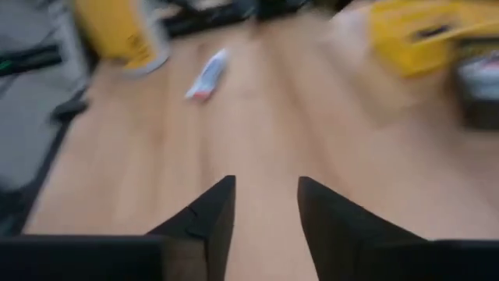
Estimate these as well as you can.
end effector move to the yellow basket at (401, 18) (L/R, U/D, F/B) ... Right 9 inches, up 4 inches, forward 13 inches.
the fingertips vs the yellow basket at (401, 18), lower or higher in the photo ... Lower.
